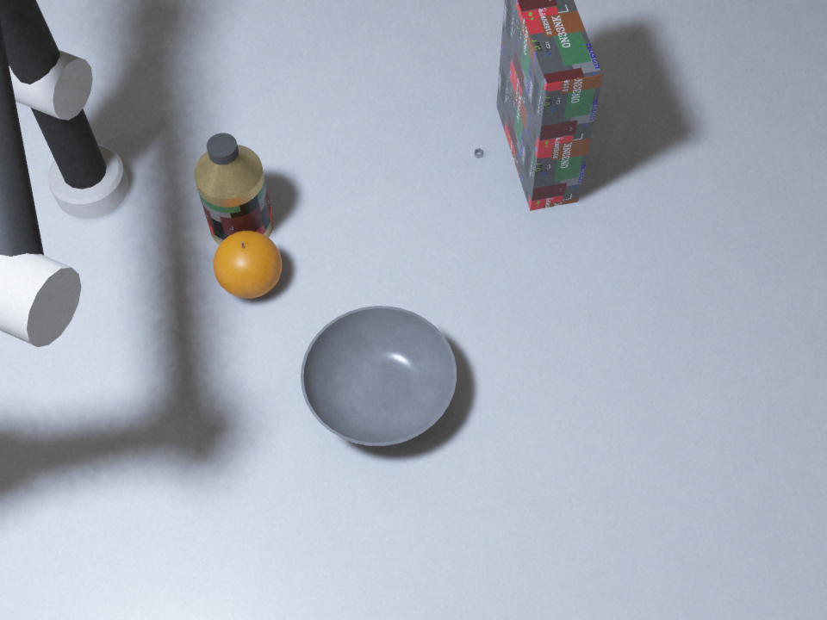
1. Camera-to-box located at [547, 97] range (cm)? No need to be exact. Return JSON.
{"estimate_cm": 110}
2. distance the spot at [350, 347] and the box located at [547, 97]
Measure in cm. No need to be exact. Return JSON.
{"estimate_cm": 31}
3. How far does the spot at [585, 119] sit from the bowl located at [378, 375] (cm)? No need to be exact. Return JSON.
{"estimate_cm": 33}
4. Camera distance of the bowl located at [378, 375] (cm)? No need to be exact. Return JSON.
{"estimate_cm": 116}
5. Let me check the distance from the spot at [246, 170] to the bottle located at [233, 189]. Measure in cm. No need to be exact. Return JSON.
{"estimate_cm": 2}
